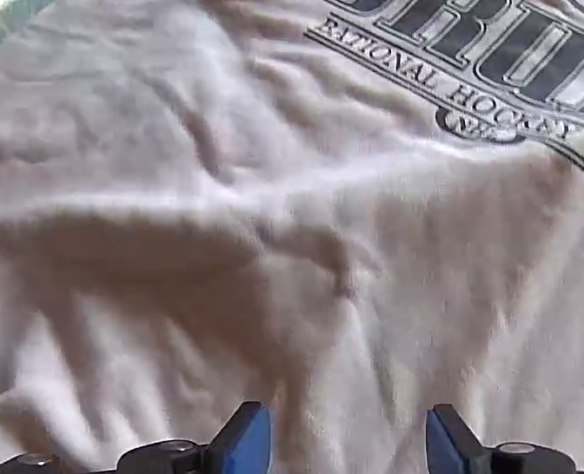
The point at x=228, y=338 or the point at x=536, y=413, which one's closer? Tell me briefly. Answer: The point at x=536, y=413.
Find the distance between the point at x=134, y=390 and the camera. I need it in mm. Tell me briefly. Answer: Close to 197 mm.
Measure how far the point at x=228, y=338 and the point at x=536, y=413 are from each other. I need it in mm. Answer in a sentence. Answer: It comes to 95 mm.
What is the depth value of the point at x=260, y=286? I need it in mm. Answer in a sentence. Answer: It's 198 mm away.
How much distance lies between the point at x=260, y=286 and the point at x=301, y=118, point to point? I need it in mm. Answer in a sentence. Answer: It's about 70 mm.
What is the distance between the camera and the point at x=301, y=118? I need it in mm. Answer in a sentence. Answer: Its depth is about 235 mm.
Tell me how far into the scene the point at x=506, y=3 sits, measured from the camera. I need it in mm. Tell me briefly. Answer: Depth: 246 mm.
